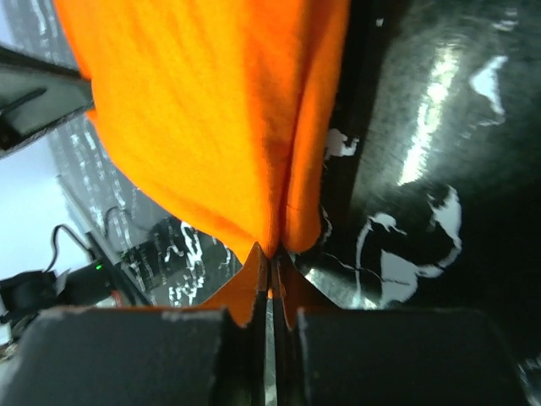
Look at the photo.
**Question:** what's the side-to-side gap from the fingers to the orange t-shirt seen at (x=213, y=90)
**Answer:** left: 0.022 metres

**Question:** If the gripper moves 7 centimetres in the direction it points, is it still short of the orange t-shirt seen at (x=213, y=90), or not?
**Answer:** no

